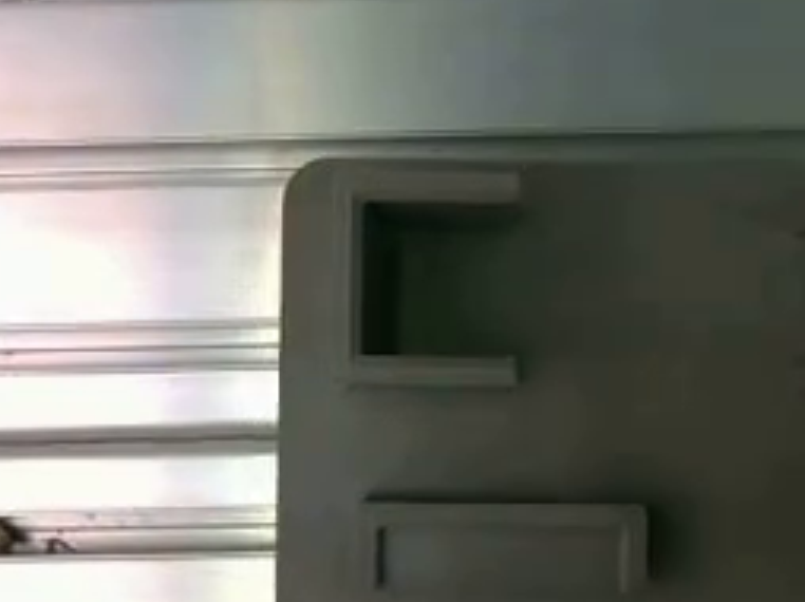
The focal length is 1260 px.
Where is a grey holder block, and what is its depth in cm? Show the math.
Pixel: (416, 546)
Endpoints: (359, 548), (644, 552)
Size in pixels = √((644 − 359)² + (552 − 548)²) = 285 px
Actual size ≈ 5.6 cm
Depth = focal length × actual size / size in pixels = 1260 × 5.6 / 285 = 24.8 cm
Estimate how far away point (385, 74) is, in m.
0.271
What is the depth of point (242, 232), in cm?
26.9
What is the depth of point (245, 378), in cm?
26.8
